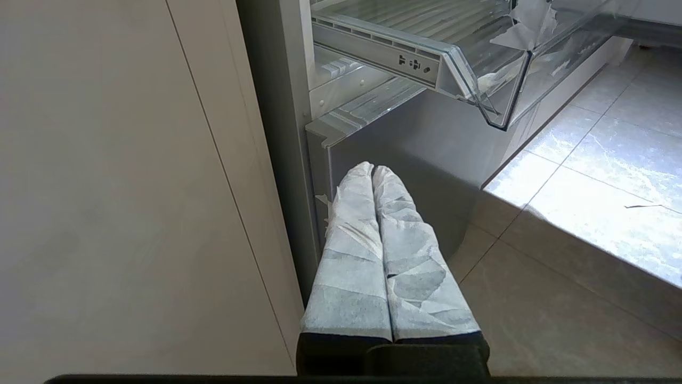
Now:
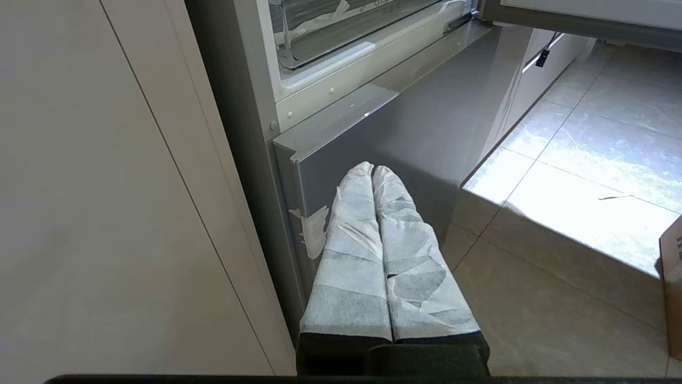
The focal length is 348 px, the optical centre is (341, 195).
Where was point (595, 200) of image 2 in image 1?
[621, 208]
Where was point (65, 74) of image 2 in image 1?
[129, 54]
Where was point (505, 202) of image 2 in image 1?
[526, 206]
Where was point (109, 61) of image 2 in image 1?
[166, 44]
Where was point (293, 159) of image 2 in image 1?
[324, 144]
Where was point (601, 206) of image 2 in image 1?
[627, 214]
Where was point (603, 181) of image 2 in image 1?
[630, 189]
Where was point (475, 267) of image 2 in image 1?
[492, 269]
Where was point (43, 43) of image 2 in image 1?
[115, 26]
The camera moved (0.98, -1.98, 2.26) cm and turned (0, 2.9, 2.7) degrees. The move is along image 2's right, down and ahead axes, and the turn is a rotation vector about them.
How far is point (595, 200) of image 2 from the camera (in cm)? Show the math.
In image 1: (621, 208)
Lens distortion: small
Without the rotation = (621, 208) rotated by (0, -2.9, -2.7) degrees = (593, 195)
Parallax in y = 195 - 200 = -5 px, too small to triangulate
Depth ~ 141.3 cm
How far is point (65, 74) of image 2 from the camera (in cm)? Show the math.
In image 1: (129, 54)
Lens distortion: small
Without the rotation = (129, 54) rotated by (0, -2.9, -2.7) degrees = (97, 60)
Parallax in x = 97 - 65 = 32 px
Pixels from centre = 97 - 341 = -244 px
Depth = (focal length * move right - pixels from centre * move ahead) / parallax = (348 * 0.98 - (-244) * 2.26) / 32 = (341.04 - (-551.44)) / 32 = 892.48 / 32 = 27.9 cm
